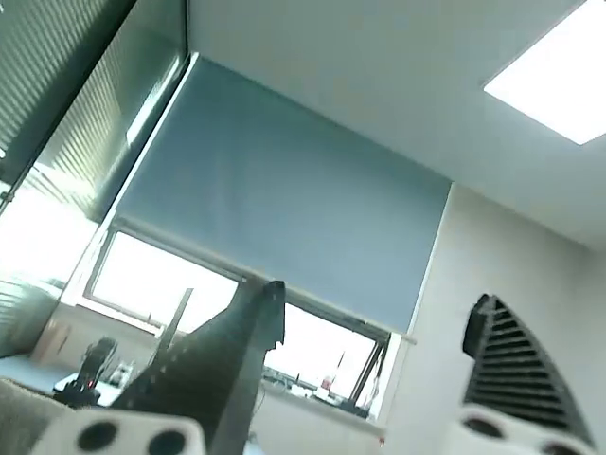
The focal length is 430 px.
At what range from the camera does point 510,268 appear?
2714mm

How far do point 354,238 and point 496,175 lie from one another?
89.3 centimetres

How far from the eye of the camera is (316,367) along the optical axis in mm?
2362

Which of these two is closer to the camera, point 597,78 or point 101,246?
point 597,78

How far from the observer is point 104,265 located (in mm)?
2159

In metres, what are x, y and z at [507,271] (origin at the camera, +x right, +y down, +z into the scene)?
(1.315, 0.307, 2.705)

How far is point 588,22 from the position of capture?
133.4cm

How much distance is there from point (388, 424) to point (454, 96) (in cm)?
171.4

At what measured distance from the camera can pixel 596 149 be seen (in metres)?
2.055

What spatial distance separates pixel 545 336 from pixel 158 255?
234.6 centimetres

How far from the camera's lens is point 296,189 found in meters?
2.468

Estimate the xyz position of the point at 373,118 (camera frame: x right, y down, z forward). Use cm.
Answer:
(43.1, -58.9, 245.3)

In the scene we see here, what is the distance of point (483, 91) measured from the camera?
6.580 feet

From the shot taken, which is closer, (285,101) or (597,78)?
(597,78)

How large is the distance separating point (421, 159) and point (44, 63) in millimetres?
1999

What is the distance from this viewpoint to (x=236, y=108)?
8.185ft

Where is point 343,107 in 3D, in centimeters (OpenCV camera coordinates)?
(26.0, -65.8, 246.7)

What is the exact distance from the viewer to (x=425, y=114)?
7.444 ft

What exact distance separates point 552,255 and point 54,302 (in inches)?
112.57

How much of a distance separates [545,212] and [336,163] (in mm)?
1313
